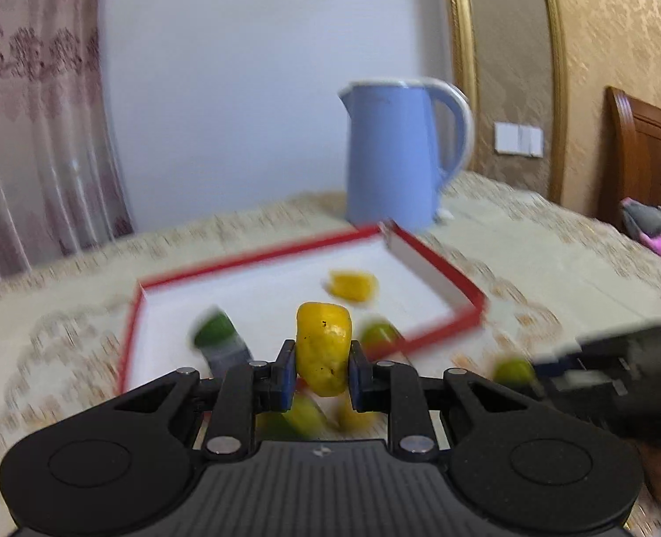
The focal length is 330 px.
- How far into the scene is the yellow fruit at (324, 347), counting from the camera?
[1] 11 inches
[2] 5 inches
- [2] 5 inches
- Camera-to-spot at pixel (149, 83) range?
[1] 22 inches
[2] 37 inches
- [2] 37 inches
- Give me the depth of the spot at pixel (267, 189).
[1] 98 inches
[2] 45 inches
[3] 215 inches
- [2] 45 inches
